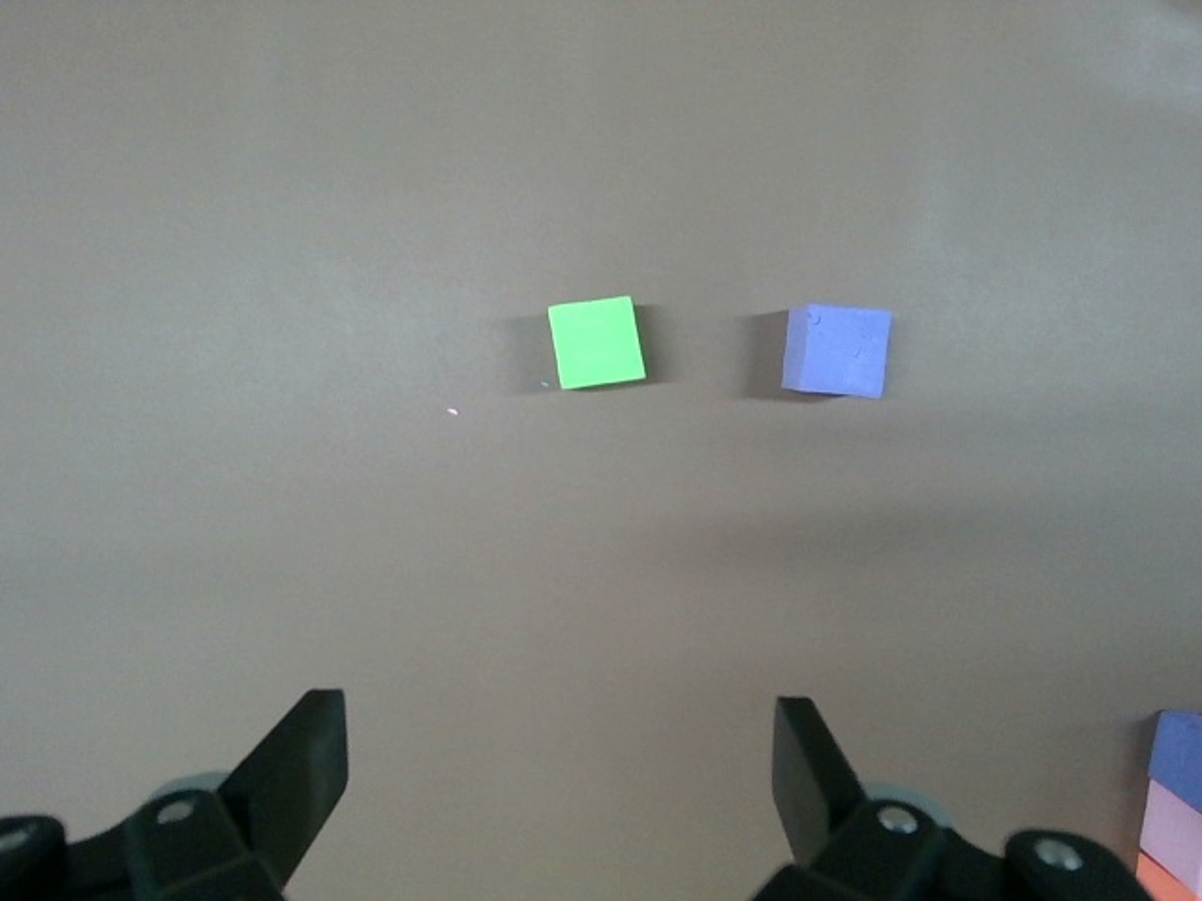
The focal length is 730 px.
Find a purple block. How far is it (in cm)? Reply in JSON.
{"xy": [836, 346], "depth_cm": 51.6}
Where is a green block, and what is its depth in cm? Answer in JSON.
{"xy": [594, 333], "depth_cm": 51.1}
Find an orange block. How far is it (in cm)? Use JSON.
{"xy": [1150, 868], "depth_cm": 61.8}
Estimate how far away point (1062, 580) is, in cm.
59.5
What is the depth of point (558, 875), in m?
0.623
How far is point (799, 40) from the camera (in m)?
0.549
